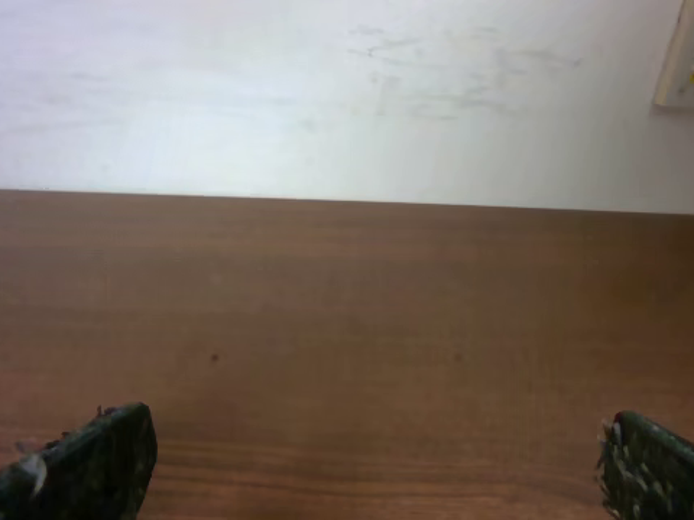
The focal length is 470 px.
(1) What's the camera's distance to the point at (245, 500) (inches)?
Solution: Looks like 10.4 in.
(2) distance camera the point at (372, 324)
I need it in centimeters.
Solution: 40.0 cm from the camera.
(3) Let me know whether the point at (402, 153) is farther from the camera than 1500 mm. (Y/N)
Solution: N
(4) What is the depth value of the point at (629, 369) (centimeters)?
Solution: The point at (629, 369) sits about 34.8 cm away.
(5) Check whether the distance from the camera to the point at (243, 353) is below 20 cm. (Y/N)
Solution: N
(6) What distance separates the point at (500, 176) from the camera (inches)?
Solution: It's 23.4 in away.
